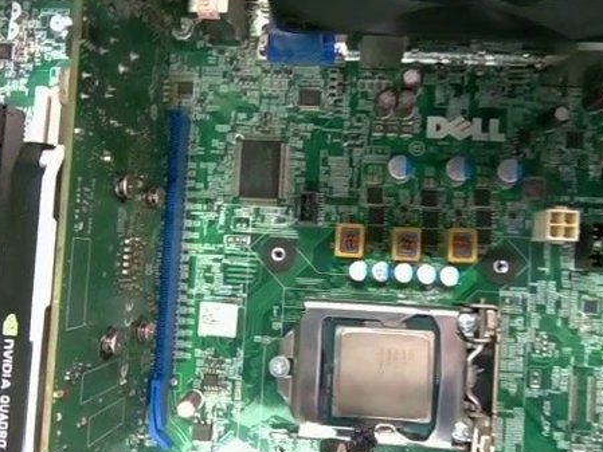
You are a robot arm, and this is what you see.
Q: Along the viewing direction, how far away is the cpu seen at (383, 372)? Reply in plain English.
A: The camera is 17.2 centimeters from the cpu seen at (383, 372).
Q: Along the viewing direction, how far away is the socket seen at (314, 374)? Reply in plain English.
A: The camera is 17.5 centimeters from the socket seen at (314, 374).
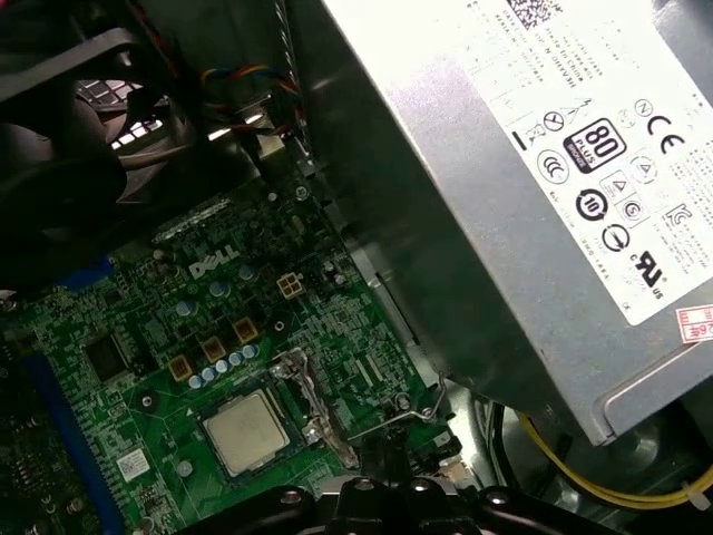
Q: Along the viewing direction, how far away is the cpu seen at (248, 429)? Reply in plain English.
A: The camera is 21.3 centimeters from the cpu seen at (248, 429).
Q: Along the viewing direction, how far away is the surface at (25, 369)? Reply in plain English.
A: The camera is 20.5 centimeters from the surface at (25, 369).
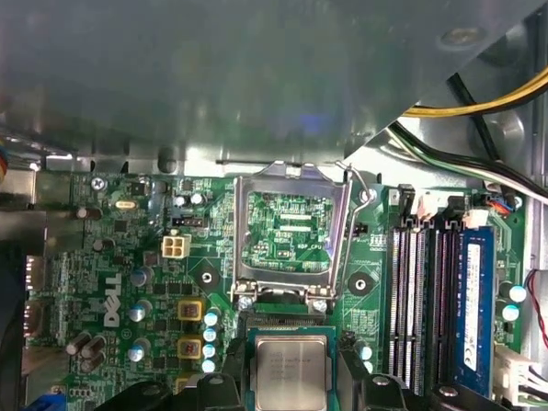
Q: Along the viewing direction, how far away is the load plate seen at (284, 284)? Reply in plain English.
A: The camera is 17.4 centimeters from the load plate seen at (284, 284).
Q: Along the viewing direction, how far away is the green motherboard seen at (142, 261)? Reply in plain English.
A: The camera is 17.8 centimeters from the green motherboard seen at (142, 261).
